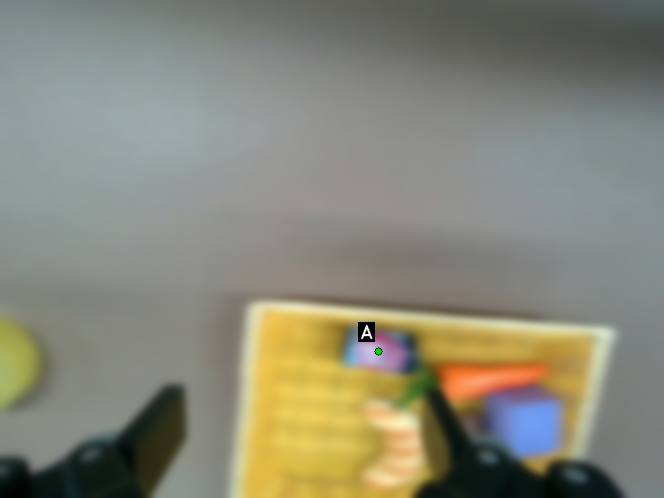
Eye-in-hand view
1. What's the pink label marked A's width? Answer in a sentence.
My estimate is 4.3 centimetres.
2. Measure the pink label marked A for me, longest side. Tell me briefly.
Roughly 8.1 centimetres.
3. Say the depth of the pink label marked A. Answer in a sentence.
I'd estimate 43.2 centimetres.
